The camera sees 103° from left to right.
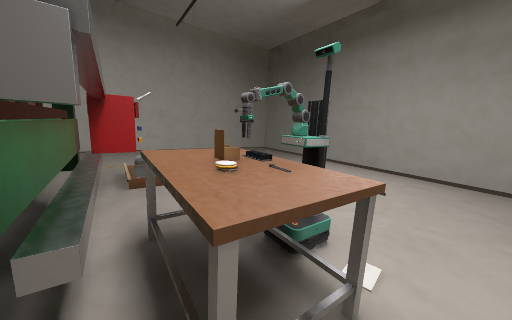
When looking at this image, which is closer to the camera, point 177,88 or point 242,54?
point 177,88

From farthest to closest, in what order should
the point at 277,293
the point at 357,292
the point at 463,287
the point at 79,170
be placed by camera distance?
the point at 79,170
the point at 463,287
the point at 277,293
the point at 357,292

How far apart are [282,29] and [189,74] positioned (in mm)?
3861

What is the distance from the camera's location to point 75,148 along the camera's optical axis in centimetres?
252.4

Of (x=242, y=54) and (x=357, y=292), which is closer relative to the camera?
(x=357, y=292)

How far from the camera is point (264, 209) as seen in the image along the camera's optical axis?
66.1 centimetres

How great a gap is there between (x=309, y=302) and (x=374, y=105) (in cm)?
614.6

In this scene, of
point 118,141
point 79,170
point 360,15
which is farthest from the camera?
point 360,15

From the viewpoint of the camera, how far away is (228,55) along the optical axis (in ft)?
28.145

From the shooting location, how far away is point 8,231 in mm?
1905

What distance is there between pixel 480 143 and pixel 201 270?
19.460ft

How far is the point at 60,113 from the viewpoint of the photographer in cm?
229.2

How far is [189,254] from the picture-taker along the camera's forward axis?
5.583 feet

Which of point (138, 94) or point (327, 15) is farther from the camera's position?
point (138, 94)

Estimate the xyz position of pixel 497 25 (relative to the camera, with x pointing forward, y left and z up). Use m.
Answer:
(4.019, -4.735, 2.637)

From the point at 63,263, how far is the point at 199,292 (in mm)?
830

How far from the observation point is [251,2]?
6004 millimetres

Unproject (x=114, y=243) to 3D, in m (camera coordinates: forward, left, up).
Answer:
(1.801, 1.243, -0.734)

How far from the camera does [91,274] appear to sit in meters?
1.435

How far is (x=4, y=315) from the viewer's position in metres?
1.116

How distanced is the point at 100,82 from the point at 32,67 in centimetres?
106.3

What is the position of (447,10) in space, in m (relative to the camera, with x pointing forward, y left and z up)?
(4.589, -4.287, 3.347)

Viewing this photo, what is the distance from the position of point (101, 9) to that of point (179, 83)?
112.02 inches
